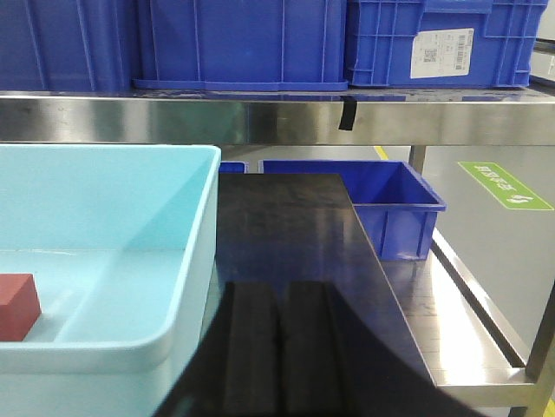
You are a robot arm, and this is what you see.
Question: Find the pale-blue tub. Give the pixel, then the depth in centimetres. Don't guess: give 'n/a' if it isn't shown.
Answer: [104, 353], 16.3 centimetres

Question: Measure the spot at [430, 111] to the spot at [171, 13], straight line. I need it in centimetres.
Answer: 42.6

